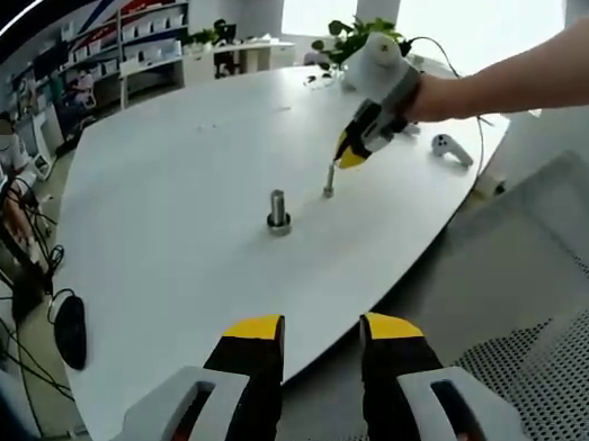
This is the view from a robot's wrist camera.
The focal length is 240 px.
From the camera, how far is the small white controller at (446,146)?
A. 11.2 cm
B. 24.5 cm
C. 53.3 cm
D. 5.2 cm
C.

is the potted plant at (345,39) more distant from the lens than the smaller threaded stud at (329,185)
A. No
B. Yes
B.

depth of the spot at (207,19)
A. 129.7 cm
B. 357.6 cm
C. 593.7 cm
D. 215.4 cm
B.

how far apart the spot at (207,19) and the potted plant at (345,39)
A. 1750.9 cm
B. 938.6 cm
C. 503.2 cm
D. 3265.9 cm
C.

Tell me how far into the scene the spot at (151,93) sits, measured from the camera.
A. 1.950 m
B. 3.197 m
B.

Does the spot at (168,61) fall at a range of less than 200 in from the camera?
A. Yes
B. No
A.

